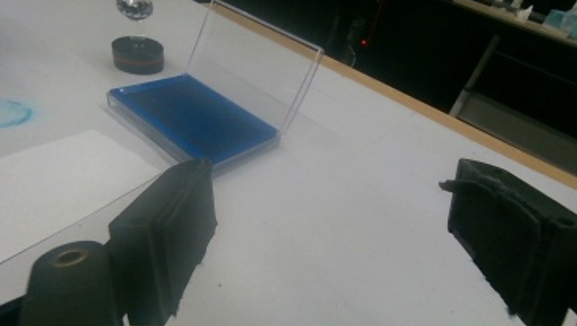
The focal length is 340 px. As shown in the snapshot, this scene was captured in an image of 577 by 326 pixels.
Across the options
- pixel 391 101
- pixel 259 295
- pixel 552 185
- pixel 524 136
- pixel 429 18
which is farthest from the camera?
pixel 429 18

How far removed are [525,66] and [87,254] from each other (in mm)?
1770

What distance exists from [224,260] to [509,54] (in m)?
1.68

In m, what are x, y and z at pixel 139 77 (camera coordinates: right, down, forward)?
(-0.159, -0.091, 0.376)

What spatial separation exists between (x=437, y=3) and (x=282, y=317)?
1340 mm

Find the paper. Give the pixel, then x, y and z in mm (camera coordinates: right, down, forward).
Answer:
(49,183), at (-158, 14, 233)

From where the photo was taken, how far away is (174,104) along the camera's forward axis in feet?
1.04

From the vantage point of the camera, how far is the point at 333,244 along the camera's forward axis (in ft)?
0.78

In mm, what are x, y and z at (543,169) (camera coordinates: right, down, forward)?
(332, 8, 428)

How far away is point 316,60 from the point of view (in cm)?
29.7

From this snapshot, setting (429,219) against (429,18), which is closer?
(429,219)

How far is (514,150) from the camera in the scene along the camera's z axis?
1.502ft

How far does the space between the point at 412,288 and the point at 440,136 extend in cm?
25.0

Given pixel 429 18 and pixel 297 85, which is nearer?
pixel 297 85

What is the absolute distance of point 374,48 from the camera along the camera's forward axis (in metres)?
1.97

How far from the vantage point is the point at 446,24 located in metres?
1.62

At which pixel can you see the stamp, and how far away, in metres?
(137, 48), 0.379 metres

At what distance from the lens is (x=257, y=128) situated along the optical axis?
312 mm

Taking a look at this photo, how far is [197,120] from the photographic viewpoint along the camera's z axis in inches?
11.99
